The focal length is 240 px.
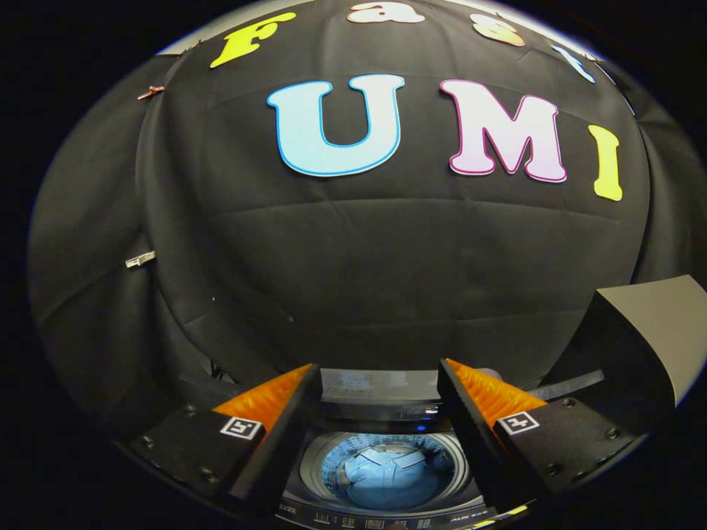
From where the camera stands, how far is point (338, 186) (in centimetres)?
52.0

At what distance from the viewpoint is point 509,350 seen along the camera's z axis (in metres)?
0.667

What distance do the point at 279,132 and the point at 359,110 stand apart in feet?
0.631

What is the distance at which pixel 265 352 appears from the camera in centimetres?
75.2

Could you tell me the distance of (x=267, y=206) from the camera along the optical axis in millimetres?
547

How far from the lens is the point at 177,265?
0.620 metres

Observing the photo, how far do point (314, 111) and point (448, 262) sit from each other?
539 mm

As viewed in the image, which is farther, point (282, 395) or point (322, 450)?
point (322, 450)

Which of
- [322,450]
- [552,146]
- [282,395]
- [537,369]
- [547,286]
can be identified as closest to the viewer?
[282,395]

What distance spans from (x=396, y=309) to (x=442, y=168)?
1.410ft

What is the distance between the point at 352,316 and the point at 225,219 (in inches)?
18.00

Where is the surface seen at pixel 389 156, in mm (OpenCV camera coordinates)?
(73, -279, 485)

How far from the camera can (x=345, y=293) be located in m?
0.624

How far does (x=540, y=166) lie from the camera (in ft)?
1.428

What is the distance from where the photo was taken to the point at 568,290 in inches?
21.85

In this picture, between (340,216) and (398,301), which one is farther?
(398,301)

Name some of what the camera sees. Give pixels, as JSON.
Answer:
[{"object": "washing machine", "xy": [384, 509]}, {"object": "light blue shirt", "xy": [389, 475]}, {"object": "lid", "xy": [646, 347]}]

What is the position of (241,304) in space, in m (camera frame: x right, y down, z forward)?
(-0.344, 0.132, 0.671)
